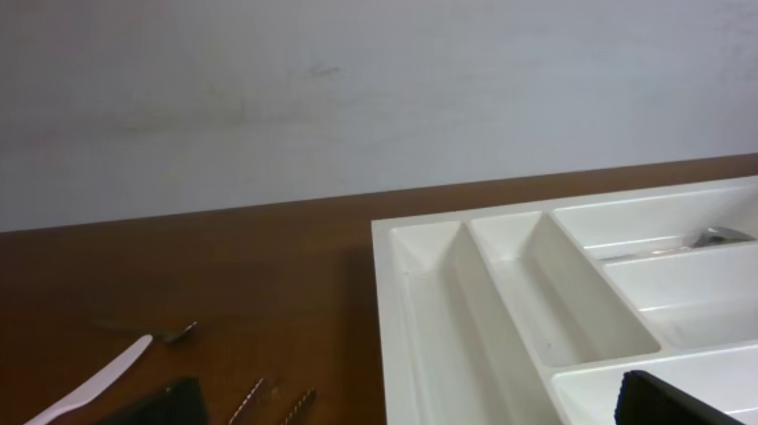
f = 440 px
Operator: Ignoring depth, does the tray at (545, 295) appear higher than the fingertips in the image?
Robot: yes
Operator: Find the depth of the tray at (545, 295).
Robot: approx. 0.395 metres
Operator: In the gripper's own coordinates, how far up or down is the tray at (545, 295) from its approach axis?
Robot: 0.145 metres down
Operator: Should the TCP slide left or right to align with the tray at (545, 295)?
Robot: right
